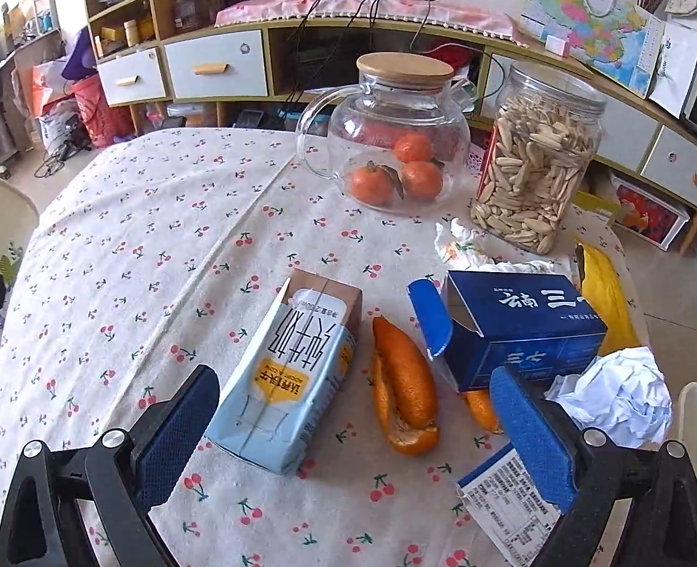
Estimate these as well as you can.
<question>Point (x=459, y=121) and point (x=525, y=491): which of them is farther from the lens?</question>
<answer>point (x=459, y=121)</answer>
<question>I want to know how far point (x=613, y=365) is from the camera. (Unit: cm)</question>
<answer>about 13.3cm</answer>
<question>Next: point (x=519, y=213) or point (x=219, y=413), which is closer to the camera?</question>
<answer>point (x=219, y=413)</answer>
<question>How far is point (x=336, y=152) located from point (x=525, y=491) (cm)?</question>
<answer>about 29.7cm</answer>
<question>Point (x=336, y=152) or point (x=309, y=557): which one is farther away from the camera?</question>
<answer>point (x=336, y=152)</answer>
